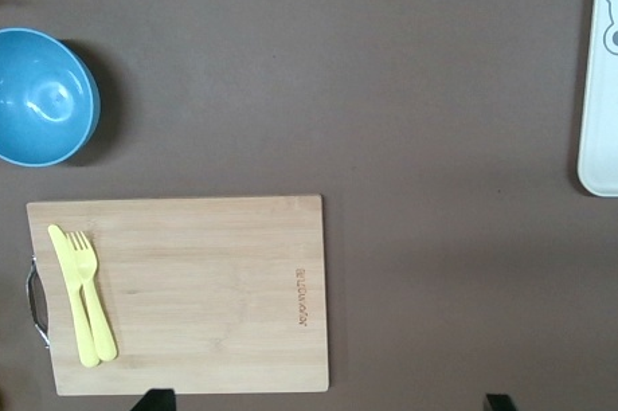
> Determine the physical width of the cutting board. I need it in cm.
32cm
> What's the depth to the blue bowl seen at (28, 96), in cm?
55cm
